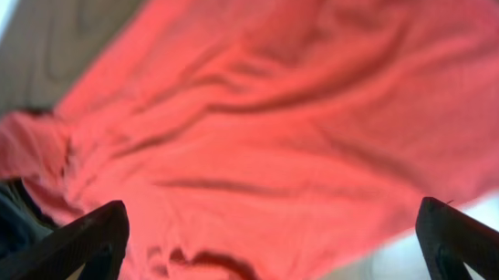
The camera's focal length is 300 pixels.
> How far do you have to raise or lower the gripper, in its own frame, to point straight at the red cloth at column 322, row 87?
down: 2.5 centimeters
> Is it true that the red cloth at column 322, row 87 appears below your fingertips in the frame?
no
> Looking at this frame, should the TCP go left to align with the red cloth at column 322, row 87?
no
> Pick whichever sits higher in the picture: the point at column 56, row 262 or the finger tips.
the finger tips
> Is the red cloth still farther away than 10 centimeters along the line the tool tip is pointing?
yes
